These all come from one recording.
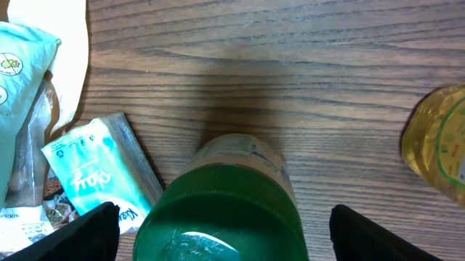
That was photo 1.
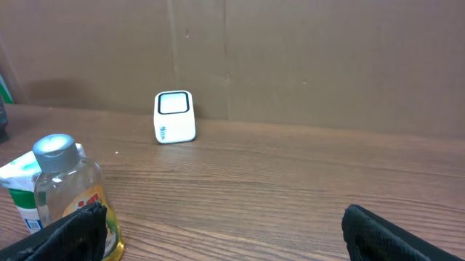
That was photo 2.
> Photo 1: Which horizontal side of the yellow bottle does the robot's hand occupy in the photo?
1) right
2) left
2
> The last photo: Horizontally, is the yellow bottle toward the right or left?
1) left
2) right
1
